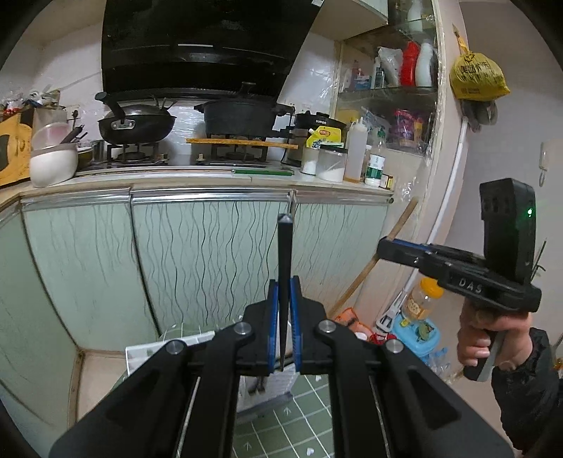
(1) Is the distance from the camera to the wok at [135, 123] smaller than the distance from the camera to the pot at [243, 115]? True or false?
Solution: True
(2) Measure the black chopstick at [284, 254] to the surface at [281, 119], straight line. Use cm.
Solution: 113.5cm
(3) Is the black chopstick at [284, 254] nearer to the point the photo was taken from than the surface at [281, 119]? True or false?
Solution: True
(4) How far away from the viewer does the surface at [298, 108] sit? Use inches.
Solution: 41.6in
